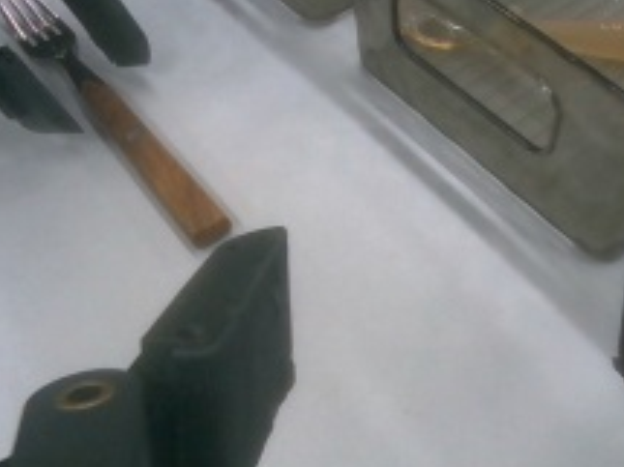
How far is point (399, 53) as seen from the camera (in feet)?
0.839

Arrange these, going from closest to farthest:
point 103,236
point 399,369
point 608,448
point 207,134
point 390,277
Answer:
point 608,448, point 399,369, point 390,277, point 103,236, point 207,134

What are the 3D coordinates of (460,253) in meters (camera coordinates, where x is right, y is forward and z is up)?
(0.055, 0.230, -0.008)

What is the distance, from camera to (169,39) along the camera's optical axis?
1.060 ft

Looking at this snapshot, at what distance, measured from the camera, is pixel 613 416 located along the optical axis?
189mm

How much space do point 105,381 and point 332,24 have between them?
27.4 centimetres

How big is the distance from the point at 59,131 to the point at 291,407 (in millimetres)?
150

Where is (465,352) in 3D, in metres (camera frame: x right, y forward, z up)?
(0.052, 0.209, -0.040)

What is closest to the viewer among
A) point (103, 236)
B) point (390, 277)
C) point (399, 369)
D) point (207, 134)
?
point (399, 369)

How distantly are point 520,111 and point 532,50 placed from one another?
81mm

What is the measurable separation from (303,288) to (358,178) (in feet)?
0.176

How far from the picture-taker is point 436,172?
0.253m

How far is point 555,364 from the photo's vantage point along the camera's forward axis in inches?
7.92

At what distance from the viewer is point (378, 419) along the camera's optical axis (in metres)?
0.201

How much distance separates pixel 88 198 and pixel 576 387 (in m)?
0.201

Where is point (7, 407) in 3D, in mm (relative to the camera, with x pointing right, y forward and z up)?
(-99, 222, -57)

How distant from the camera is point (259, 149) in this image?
0.274 meters

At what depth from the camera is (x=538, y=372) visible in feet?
0.658

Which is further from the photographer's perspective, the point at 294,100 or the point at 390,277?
the point at 294,100

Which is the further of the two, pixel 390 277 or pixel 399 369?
pixel 390 277

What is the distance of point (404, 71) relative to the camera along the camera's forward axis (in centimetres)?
25.9

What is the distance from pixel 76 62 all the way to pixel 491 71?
19.3 cm

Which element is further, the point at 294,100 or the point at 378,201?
the point at 294,100
